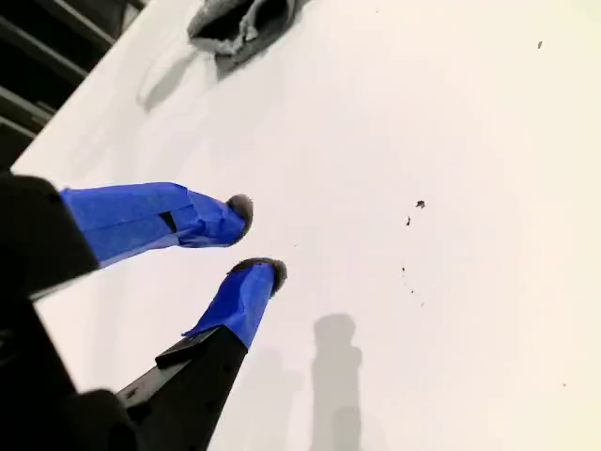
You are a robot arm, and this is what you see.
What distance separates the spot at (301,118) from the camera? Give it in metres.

0.253

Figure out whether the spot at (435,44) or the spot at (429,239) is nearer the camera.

spot at (429,239)

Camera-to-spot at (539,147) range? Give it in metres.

0.150

